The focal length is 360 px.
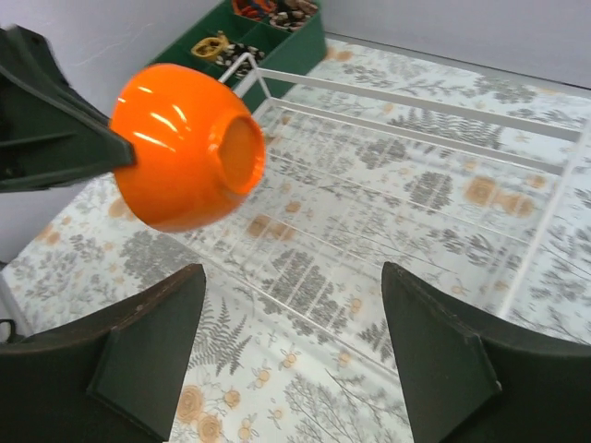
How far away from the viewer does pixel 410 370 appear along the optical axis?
0.112 metres

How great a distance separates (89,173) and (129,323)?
152 mm

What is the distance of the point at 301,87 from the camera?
2.053ft

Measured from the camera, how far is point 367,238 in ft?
1.469

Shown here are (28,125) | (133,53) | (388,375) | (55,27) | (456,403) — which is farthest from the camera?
(133,53)

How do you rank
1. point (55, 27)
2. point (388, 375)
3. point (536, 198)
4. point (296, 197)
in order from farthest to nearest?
point (55, 27), point (296, 197), point (536, 198), point (388, 375)

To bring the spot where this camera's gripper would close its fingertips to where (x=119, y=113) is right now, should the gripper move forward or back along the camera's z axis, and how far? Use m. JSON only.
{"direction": "forward", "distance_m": 0.059}

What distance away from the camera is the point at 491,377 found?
2.58 inches

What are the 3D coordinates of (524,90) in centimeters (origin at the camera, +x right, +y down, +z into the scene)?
(30.6, -18.0, 47.9)

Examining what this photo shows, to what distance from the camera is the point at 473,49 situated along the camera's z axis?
535mm

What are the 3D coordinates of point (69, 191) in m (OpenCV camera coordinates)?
(-0.445, -0.067, 0.707)

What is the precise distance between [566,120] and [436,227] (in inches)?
8.36

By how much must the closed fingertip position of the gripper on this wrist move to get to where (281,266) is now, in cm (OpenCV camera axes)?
(-1.7, 3.3, 31.8)

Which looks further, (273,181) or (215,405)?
(273,181)

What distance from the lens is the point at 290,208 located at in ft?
1.668

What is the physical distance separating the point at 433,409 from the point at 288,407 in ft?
1.070

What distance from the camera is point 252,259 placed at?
487 mm

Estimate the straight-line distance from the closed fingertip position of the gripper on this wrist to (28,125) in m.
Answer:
0.176

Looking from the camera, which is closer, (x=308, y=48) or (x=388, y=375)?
(x=388, y=375)

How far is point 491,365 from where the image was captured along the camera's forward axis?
6.5 centimetres

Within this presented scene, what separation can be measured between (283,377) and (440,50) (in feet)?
1.762

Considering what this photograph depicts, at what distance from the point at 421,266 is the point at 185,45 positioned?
0.590 metres

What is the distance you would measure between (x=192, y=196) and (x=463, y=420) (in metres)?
0.180

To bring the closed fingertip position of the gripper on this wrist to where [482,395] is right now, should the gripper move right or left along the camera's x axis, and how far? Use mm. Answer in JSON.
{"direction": "right", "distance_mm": 37}

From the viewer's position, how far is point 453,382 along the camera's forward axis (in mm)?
81

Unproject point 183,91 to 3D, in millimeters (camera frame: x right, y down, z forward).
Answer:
(-66, -79, 213)

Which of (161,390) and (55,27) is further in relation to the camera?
(55,27)
